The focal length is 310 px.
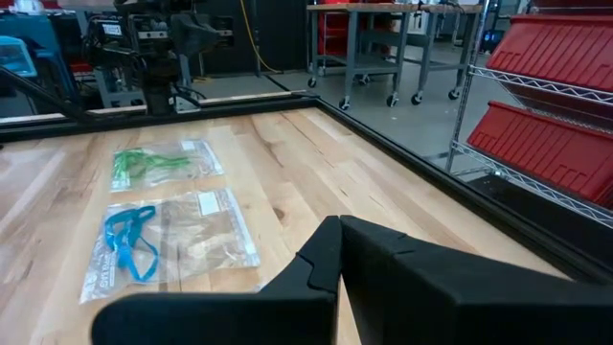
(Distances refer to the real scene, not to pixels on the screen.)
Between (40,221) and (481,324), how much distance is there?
18.57 inches

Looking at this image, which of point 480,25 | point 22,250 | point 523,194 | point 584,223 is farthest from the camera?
point 480,25

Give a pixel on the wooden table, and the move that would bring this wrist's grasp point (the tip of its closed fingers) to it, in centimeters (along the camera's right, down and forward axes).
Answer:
[316, 152], offset (0.5, -5.6, 43.0)

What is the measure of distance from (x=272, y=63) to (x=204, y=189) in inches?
171.44

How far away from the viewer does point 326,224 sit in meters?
0.094

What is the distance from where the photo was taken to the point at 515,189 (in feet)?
2.355

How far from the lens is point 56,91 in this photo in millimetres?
2109

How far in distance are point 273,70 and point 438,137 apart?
2.748 m

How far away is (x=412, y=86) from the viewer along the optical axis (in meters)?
3.927

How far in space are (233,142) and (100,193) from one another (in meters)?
0.233

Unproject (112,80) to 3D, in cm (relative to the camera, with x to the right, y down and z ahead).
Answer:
(-152.3, -73.1, 239.9)

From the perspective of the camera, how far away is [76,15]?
2055mm

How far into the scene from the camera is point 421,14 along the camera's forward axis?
343.9 centimetres

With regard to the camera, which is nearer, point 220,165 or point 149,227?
point 149,227

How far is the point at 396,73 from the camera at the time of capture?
3.417 meters

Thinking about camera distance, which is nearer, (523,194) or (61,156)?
(61,156)

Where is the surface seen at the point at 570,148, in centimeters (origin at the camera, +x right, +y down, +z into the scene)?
(90.5, -9.2, 105.8)

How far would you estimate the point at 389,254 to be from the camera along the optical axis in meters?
0.069

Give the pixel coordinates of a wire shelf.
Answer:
(536, 85)
